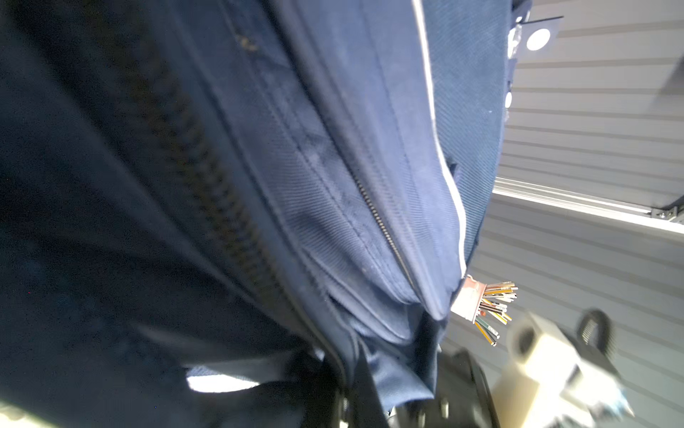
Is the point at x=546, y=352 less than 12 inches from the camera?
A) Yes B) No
A) Yes
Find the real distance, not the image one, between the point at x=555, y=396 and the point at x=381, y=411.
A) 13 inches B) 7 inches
B) 7 inches
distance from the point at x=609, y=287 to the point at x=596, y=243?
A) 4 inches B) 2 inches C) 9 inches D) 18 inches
A) 4 inches
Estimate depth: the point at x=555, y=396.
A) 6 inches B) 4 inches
A) 6 inches
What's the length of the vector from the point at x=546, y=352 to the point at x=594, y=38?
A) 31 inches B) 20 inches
B) 20 inches
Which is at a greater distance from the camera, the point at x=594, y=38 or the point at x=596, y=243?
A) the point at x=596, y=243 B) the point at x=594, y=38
A) the point at x=596, y=243
